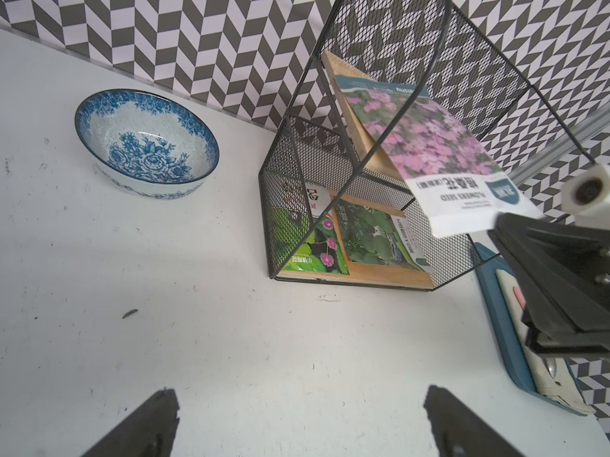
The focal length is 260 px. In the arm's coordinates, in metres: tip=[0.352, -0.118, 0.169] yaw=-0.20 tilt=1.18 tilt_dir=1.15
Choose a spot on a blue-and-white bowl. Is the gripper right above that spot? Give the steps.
Blue-and-white bowl: at (153, 147)
Spot straight below the gripper: (191, 422)
Gap right in the picture ≈ -0.097 m
Gap up in the picture ≈ 0.236 m
Picture right, in the arm's axes = (cos(yaw), sin(yaw)) = (cos(-0.20), sin(-0.20)) = (0.980, -0.199)
Picture up, in the arm's axes = (-sin(yaw), cos(yaw)) = (0.199, 0.980)
Move = gap right × picture right + gap up × picture up = -0.097 × (0.980, -0.199) + 0.236 × (0.199, 0.980) = (-0.048, 0.251) m
New position = tip + move = (0.352, -0.118) + (-0.048, 0.251) = (0.304, 0.133) m
Distance to move = √((-0.048)² + 0.251²) = 0.256 m
Lined up (within 0.02 m)? 0.256 ≥ 0.02, so no
